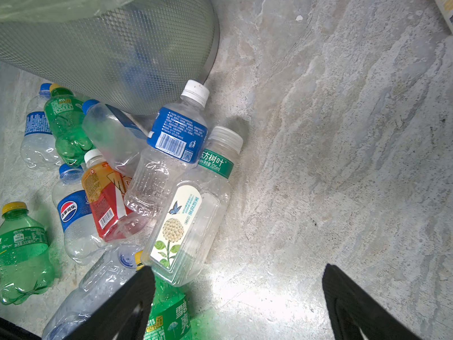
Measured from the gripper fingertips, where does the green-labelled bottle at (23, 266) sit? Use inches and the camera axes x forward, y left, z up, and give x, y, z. (7.8, 12.8, -3.6)
